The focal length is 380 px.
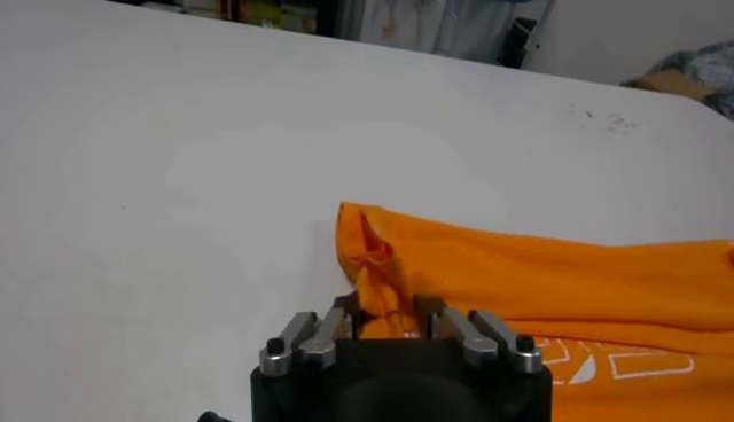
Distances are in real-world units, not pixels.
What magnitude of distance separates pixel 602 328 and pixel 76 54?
54.5 centimetres

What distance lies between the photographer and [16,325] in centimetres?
18.3

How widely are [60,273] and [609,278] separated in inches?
14.25

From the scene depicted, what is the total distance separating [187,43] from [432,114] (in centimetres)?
31.6

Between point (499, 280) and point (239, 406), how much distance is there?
187 millimetres

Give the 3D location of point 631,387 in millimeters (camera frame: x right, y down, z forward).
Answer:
(171, 110, 242)

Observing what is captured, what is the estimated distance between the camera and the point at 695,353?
0.265 m

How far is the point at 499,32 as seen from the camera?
1796 millimetres

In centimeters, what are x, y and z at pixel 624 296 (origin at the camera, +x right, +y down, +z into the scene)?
(18.2, 5.6, 26.6)

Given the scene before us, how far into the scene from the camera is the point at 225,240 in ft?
0.813

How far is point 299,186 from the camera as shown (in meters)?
0.305

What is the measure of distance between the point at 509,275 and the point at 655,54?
2.388 metres

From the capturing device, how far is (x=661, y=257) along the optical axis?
30.8 cm

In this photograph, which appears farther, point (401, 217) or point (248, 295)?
point (401, 217)

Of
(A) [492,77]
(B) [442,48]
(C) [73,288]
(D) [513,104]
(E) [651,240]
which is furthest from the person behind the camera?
(B) [442,48]

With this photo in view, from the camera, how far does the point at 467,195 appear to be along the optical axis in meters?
0.341

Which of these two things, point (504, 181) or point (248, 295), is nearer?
point (248, 295)

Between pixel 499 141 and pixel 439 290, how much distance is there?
243 mm

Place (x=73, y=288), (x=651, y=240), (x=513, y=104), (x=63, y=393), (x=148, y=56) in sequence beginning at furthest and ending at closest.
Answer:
(x=513, y=104) > (x=148, y=56) > (x=651, y=240) > (x=73, y=288) > (x=63, y=393)

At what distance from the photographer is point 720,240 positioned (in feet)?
1.111

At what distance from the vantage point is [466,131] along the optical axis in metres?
0.438

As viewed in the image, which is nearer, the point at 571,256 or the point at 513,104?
the point at 571,256

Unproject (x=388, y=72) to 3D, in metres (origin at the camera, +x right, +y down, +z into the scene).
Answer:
(0.029, -0.199, 0.522)
